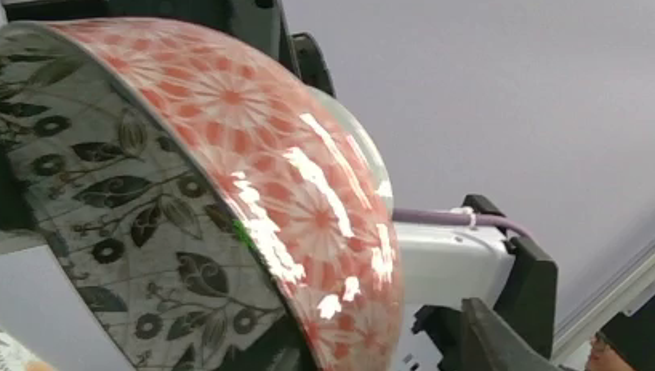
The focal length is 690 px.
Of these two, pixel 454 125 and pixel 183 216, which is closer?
pixel 183 216

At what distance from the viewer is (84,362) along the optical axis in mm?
833

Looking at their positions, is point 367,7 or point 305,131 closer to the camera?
point 305,131

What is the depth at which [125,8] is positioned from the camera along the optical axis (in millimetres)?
256

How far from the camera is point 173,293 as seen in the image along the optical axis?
0.649 ft

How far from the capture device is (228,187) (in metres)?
0.11

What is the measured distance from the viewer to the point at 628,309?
951 mm

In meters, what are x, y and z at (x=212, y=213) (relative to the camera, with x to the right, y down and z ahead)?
(-0.031, 0.008, 0.192)

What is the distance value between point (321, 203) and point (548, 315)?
15.42 inches

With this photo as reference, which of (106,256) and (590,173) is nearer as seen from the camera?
(106,256)

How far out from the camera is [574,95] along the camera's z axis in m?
0.82

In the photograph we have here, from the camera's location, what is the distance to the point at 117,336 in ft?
0.64

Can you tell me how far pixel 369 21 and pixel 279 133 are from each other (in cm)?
67.7

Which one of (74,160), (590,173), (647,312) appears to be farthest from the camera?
(647,312)

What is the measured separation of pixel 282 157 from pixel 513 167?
0.75 m

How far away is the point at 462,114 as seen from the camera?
0.81 metres

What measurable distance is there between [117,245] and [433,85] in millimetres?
646

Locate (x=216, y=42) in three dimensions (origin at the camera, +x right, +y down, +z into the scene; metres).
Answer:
(-0.021, -0.028, 0.138)

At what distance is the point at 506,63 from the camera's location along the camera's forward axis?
0.81 meters

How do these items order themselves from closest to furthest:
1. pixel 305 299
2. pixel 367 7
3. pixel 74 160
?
pixel 305 299, pixel 74 160, pixel 367 7

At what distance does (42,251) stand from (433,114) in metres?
0.47

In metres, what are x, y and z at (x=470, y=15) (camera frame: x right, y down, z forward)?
(0.165, -0.196, 0.786)

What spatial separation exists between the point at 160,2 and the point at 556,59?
25.66 inches
